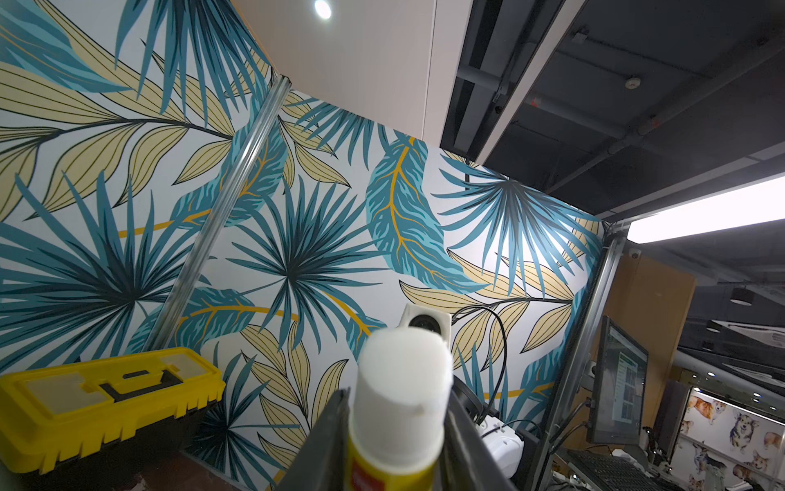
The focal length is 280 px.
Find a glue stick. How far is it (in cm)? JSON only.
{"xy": [404, 365], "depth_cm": 6.5}
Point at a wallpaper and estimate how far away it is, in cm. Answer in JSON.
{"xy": [369, 224], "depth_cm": 76.8}
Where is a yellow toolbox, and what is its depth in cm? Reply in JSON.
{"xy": [72, 408], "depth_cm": 43.8}
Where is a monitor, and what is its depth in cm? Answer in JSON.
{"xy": [622, 356], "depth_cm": 61.7}
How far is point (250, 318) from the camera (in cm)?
75.7
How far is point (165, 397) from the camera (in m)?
0.557
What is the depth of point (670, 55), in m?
2.271
